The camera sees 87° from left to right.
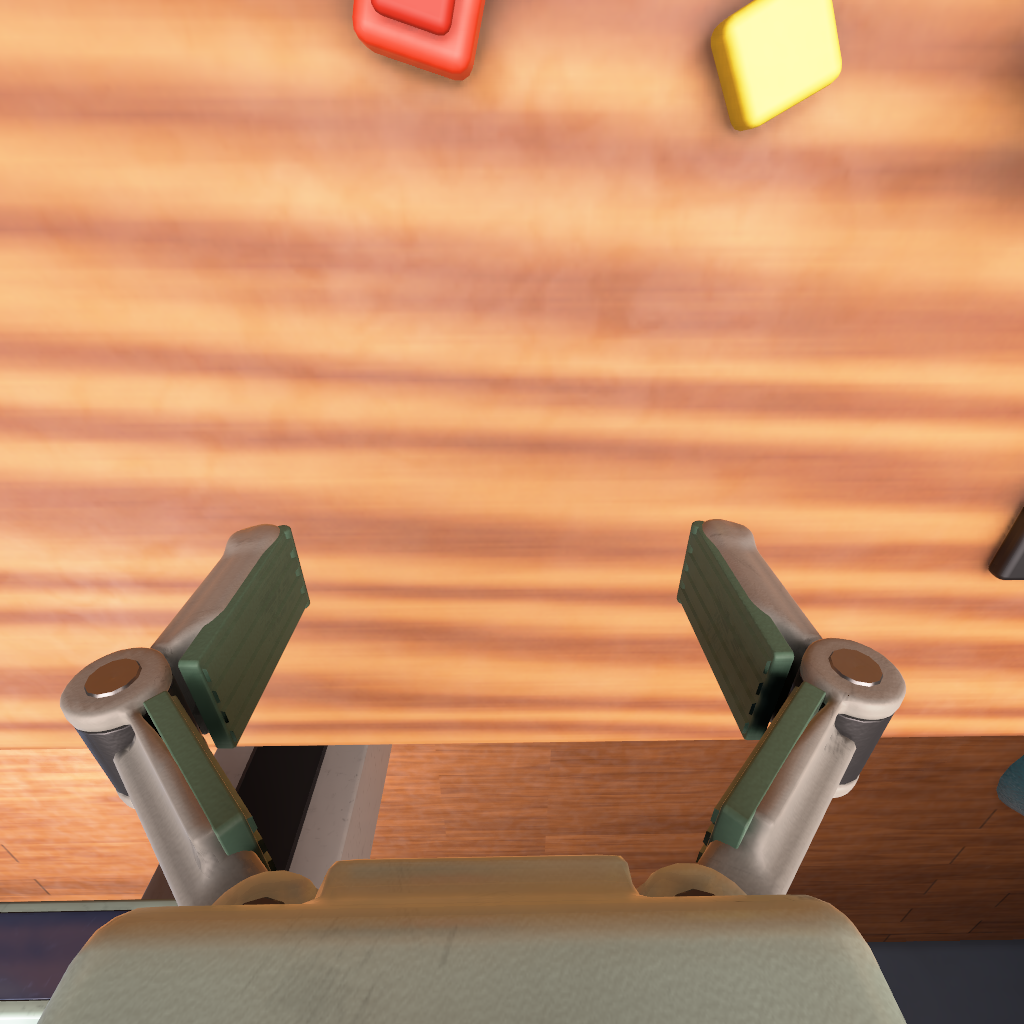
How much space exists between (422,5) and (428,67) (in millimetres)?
23

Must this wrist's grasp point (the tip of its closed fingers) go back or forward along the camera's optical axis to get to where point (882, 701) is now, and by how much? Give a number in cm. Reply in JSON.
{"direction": "back", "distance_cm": 5.3}

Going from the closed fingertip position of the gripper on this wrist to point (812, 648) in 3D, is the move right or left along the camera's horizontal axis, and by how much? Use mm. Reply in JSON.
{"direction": "right", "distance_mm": 57}

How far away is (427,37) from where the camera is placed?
0.191 meters

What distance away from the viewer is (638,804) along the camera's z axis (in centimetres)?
188.7

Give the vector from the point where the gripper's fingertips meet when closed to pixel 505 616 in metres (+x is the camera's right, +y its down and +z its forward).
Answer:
(0.000, 0.060, 0.236)

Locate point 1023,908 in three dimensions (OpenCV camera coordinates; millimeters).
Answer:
(2264, 1755, 2362)

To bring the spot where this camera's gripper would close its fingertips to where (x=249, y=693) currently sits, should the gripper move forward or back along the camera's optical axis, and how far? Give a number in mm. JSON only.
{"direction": "back", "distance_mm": 27}

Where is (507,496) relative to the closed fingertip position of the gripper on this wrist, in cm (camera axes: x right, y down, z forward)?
(0.2, -2.2, 18.5)

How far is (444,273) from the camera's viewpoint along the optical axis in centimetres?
25.6

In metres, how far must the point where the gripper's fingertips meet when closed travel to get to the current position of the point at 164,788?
0.080

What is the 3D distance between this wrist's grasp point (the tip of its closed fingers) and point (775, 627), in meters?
0.066

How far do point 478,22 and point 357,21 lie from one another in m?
0.043

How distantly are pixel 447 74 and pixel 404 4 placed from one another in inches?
1.10

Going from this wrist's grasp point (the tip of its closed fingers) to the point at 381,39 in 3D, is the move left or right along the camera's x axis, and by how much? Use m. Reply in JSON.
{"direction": "left", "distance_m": 0.042}

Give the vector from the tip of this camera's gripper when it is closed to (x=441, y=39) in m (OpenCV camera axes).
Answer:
(-0.021, -0.182, 0.056)

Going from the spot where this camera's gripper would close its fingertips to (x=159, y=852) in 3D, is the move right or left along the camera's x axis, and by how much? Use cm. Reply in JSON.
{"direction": "left", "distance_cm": 4.3}

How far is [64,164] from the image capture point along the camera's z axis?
231mm

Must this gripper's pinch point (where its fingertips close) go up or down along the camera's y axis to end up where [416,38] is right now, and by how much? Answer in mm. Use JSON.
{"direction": "up", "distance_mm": 182}

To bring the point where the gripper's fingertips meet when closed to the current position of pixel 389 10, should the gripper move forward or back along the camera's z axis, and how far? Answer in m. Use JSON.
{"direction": "forward", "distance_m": 0.046}
